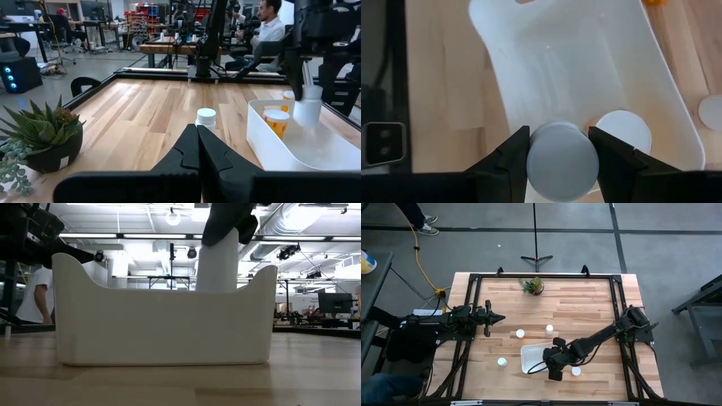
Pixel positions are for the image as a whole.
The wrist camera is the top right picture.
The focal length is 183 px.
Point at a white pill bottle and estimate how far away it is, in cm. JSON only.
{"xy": [562, 153], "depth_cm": 7.8}
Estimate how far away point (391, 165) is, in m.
0.206
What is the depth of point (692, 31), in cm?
22.0
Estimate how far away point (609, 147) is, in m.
0.077
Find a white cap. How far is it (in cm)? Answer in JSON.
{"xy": [623, 129], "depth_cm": 13.5}
